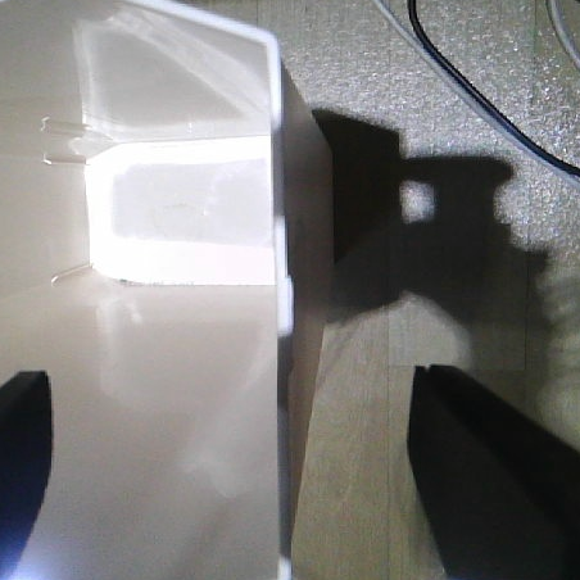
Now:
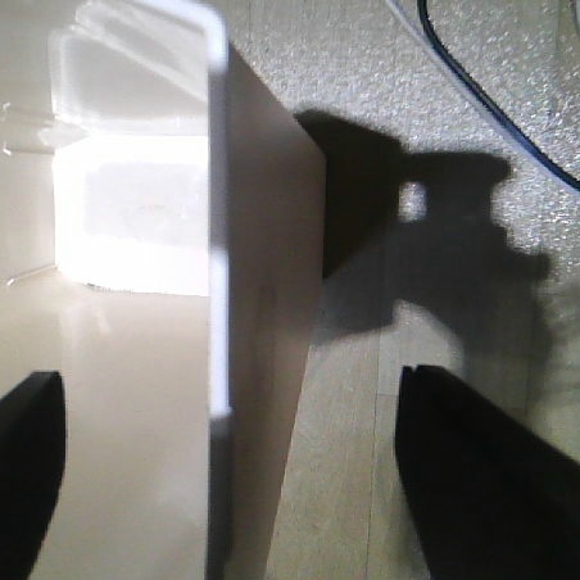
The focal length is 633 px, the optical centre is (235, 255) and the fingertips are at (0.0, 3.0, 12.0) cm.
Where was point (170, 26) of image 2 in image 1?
[226, 43]
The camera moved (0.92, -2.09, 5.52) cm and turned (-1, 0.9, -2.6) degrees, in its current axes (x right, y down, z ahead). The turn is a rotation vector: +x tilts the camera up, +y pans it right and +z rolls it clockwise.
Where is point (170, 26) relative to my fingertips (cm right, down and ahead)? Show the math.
In image 1: (226, 43)
Lens distortion: small
Corrected for the turn = (226, 43) rotated by (1, -0.9, 2.6) degrees = (226, 30)
Disparity in x = 226 - 170 = 56 px
Pixels from centre = 226 - 235 = -9 px
Depth = (focal length * move right - pixels from centre * move ahead) / disparity = (633 * 0.92 - (-9) * 5.52) / 56 = (582.36 - (-49.68)) / 56 = 632.04 / 56 = 11.3 cm
Right of the camera = (x - centre x) * depth / focal length = (170 - 235) * 11.3 / 633 = -1.2 cm
Down from the camera = (y - centre y) * depth / focal length = (26 - 255) * 11.3 / 633 = -4.1 cm
Offset = (right, down, depth) - fingertips = (-1.2, -4.1, 11.3) - (0.0, 3.0, 12.0) = (-1.2, -7.1, -0.7) cm
Between the fingers? no
